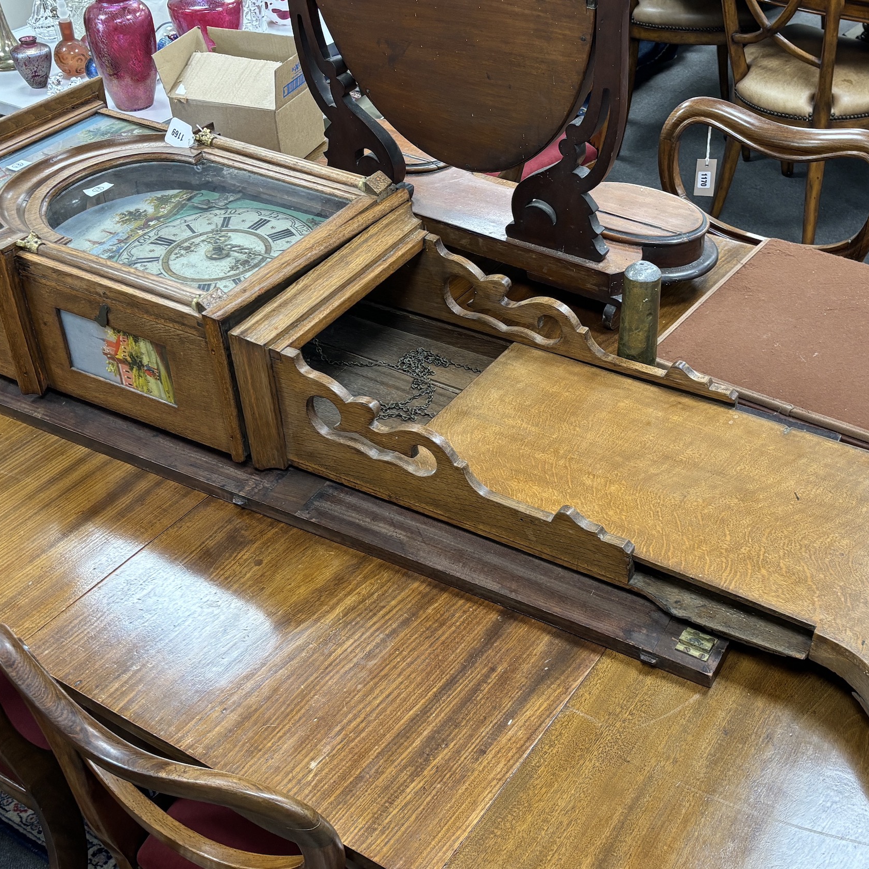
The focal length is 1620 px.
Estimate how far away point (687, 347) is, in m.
1.45
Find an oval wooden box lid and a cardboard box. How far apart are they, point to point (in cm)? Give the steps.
Oval wooden box lid: pixel (658, 228), depth: about 152.9 cm
Cardboard box: pixel (243, 88), depth: about 174.1 cm
Difference in the image plane: about 46.3 cm
Depth difference = 174.1 - 152.9 = 21.2 cm
Total distance = sqrt(difference in the image plane^2 + depth difference^2) = sqrt(46.3^2 + 21.2^2) = 50.9 cm
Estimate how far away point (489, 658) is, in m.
1.21
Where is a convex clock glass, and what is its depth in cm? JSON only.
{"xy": [188, 220], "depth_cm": 143.0}
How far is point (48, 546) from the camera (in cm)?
130.7
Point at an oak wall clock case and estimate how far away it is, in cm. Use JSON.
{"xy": [101, 255], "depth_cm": 137.1}
